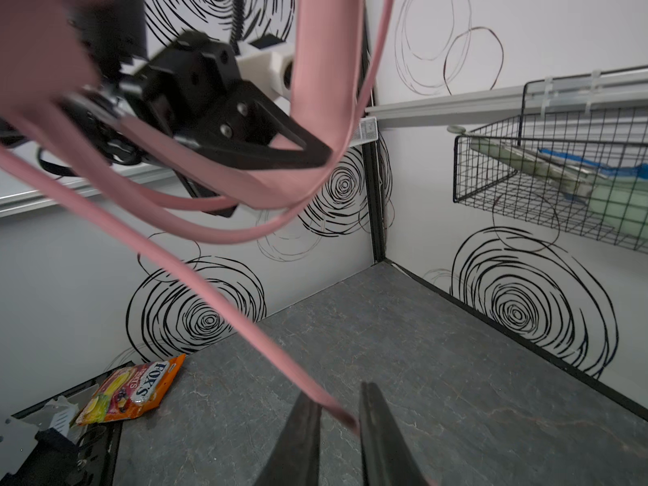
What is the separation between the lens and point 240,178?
0.150 metres

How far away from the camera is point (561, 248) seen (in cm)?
44.6

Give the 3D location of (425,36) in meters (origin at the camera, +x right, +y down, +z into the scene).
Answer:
(0.210, -0.398, 0.545)

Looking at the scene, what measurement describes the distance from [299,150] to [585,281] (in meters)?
0.530

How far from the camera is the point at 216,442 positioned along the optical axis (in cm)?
46.6

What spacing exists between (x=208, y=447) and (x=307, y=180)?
490 mm

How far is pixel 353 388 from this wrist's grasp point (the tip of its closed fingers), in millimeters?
455

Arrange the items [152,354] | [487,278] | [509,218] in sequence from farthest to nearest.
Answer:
[152,354], [487,278], [509,218]

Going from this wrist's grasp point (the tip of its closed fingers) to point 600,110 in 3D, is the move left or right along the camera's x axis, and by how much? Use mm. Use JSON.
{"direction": "right", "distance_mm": 343}

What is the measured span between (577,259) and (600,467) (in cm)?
27.3

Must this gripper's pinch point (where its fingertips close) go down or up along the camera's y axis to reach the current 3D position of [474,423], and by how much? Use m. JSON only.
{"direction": "down", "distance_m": 0.210}

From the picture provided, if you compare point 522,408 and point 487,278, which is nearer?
point 522,408

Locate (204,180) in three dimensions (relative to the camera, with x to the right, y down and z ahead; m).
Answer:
(-0.056, -0.028, 0.132)

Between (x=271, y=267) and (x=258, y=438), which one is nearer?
(x=258, y=438)

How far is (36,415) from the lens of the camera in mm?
580

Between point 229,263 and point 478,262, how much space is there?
60.8cm

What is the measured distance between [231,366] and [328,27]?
61.3 centimetres

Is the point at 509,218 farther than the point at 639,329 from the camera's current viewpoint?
Yes

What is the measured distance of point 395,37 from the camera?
613mm

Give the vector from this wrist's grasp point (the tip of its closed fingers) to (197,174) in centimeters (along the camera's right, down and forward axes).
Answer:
(-6.3, -8.0, 3.6)

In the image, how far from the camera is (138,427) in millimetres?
519

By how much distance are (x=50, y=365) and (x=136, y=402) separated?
24.0 cm

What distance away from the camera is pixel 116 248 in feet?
1.963

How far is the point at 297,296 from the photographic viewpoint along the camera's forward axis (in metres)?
0.833

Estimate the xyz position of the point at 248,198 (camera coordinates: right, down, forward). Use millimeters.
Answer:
(-39, -22, 142)

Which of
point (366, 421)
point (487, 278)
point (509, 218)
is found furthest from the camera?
point (487, 278)

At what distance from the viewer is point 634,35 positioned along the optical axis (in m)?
0.298
